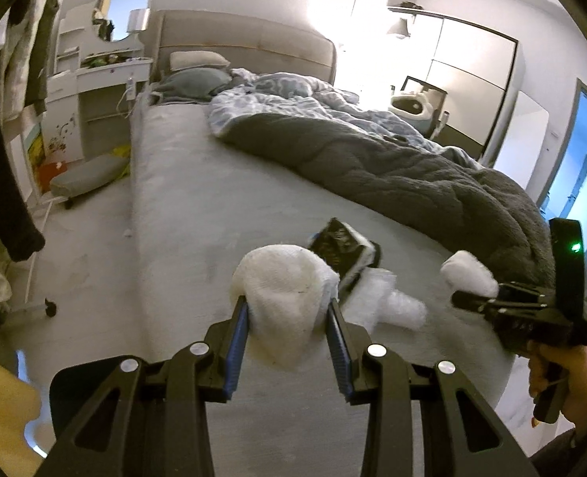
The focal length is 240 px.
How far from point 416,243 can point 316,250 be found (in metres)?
0.214

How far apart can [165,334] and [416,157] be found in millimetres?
588

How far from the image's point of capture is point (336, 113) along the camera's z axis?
3.895 feet

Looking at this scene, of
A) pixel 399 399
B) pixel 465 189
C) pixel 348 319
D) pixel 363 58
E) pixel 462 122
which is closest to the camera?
pixel 399 399

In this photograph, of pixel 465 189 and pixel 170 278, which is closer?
pixel 170 278

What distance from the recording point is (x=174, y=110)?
0.763 meters

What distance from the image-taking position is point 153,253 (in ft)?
0.858

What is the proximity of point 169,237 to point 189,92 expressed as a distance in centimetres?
98.6

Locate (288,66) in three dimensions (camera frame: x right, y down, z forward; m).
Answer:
(-0.030, -1.330, 1.527)

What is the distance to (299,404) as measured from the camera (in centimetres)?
15.7

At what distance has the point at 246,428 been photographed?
0.136 m

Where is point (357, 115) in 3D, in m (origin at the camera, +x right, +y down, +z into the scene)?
(0.371, -0.703, 1.230)

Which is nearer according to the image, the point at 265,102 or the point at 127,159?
the point at 265,102

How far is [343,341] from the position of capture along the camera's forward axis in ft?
0.280

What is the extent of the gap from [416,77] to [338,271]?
2429 mm

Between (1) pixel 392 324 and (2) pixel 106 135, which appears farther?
(2) pixel 106 135

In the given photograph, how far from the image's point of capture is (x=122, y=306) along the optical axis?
1.920 ft

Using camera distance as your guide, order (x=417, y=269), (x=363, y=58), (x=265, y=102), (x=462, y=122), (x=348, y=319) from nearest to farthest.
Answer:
(x=348, y=319) → (x=417, y=269) → (x=265, y=102) → (x=462, y=122) → (x=363, y=58)

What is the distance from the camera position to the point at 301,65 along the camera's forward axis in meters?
1.587

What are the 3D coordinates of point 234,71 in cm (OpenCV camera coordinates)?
(-33.9, -99.2, 115.5)

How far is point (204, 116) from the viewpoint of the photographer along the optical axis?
2.356 ft

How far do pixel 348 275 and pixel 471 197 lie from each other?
29.5 centimetres

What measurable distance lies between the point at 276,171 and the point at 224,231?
0.210 m
